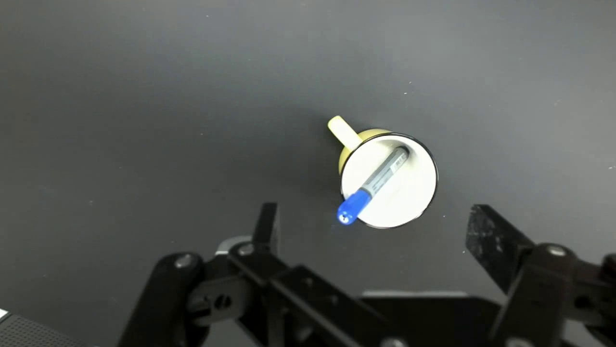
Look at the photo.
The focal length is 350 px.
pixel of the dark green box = not in the image
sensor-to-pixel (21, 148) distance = 43 cm
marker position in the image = (380, 178)
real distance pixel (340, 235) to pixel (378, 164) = 11 cm
